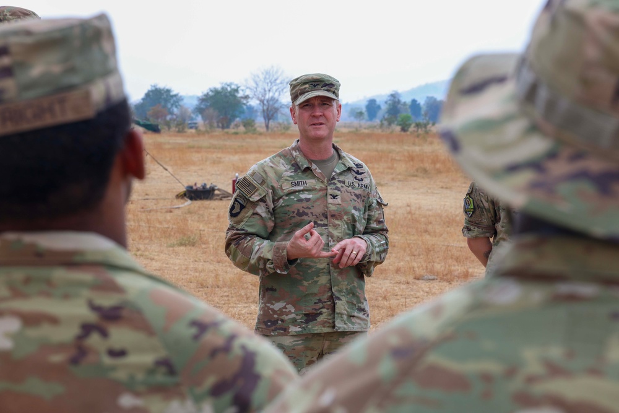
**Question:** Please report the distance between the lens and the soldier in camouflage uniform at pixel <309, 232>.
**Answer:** 4.02 metres

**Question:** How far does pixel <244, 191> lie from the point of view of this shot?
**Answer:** 4.06 metres

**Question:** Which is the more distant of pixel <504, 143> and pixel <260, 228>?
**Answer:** pixel <260, 228>

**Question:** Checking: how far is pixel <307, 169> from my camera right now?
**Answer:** 4.17 metres

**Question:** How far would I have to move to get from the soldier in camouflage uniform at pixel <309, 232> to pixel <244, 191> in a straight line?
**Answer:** 0.29 metres

